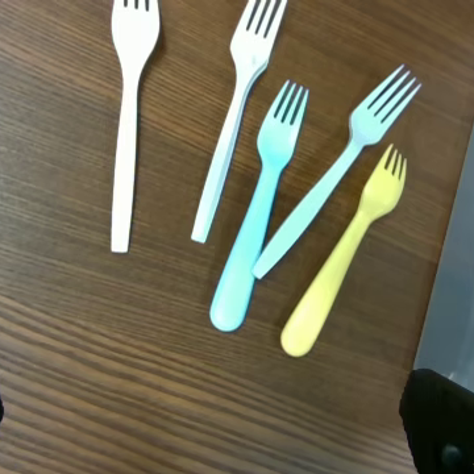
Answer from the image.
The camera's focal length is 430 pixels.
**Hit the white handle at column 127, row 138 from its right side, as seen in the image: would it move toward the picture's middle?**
no

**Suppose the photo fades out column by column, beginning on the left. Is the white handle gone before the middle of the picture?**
yes

